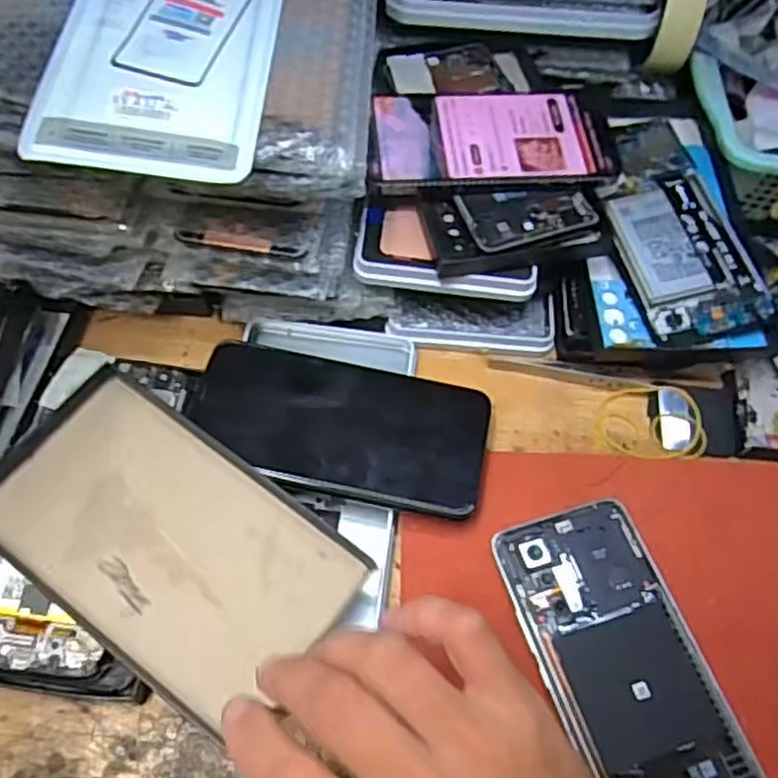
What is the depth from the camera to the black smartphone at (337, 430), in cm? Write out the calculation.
Edges: (188, 399), (485, 459)
Real span parallel to the image plane ≈ 15.8 cm
Span in the image = √((485 − 188)² + (459 − 399)²) = 303 px
Focal length ≈ 720 px
Depth = focal length × real span / span in the image = 720 × 15.8 / 303 = 37.5 cm
